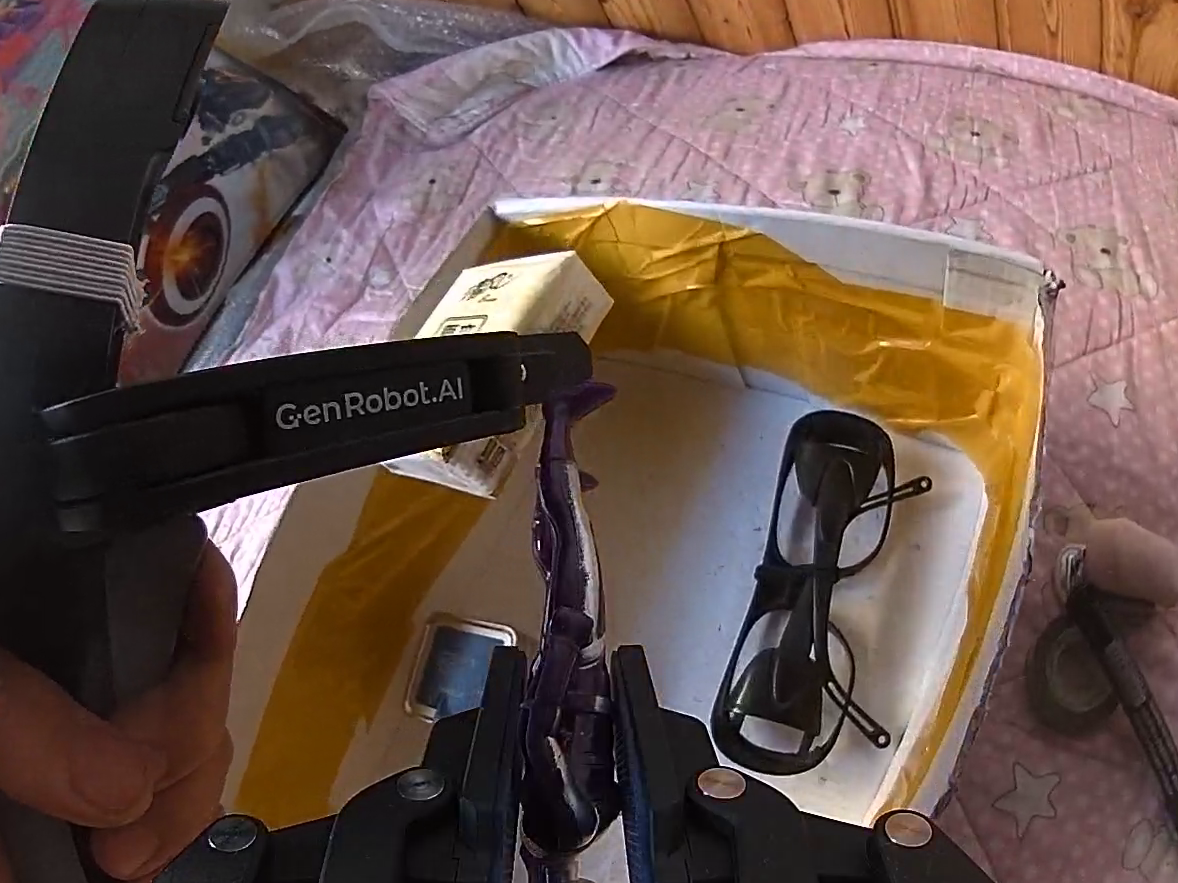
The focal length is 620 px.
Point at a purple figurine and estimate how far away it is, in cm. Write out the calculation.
Position in the image: (564, 644)
Edges: (527, 688), (610, 692)
Size in pixels = √((610 − 527)² + (692 − 688)²) = 83 px
True size ≈ 1.4 cm
Distance = focal length × true size / size in pixels = 620 × 1.4 / 83 = 10.5 cm
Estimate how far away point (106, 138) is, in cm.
6.4
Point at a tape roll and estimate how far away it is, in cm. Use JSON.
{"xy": [1069, 674], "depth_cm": 17.0}
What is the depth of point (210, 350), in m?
0.571
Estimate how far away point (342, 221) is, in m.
0.540
